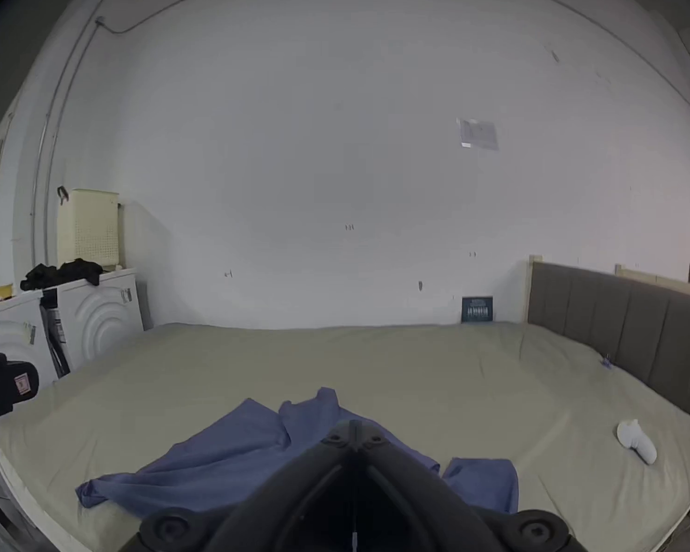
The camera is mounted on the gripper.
Give the depth of the point at (501, 282) relative to the camera.
1.22 meters
I'd like the distance from the camera to the point at (490, 355).
0.78 meters
What depth would a depth sensor at the camera report for the point at (322, 347)?
0.95 meters
What depth would a depth sensor at the camera report for the point at (300, 282)?
1.29 meters
Estimate depth: the point at (206, 231).
1.30 meters
